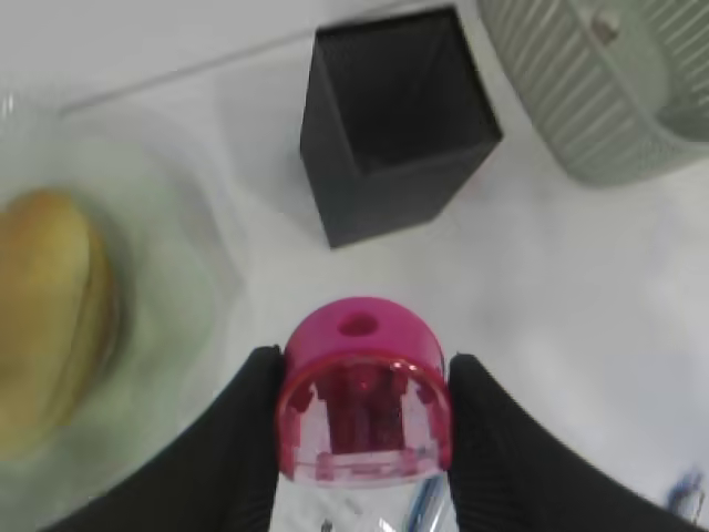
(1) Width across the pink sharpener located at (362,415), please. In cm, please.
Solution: 3.1
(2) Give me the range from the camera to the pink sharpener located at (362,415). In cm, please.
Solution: 10.6
